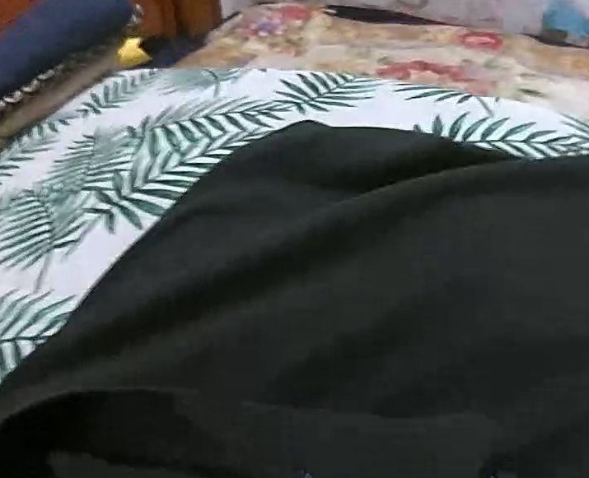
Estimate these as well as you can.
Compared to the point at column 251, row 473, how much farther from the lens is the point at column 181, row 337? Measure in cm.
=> 3.8
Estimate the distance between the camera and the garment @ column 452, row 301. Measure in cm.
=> 15.5
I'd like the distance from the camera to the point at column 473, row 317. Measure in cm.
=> 15.0
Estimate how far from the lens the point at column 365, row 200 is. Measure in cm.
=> 19.0
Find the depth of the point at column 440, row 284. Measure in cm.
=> 16.1
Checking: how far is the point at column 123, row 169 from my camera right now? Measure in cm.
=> 32.0
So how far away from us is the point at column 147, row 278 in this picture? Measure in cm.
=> 20.0
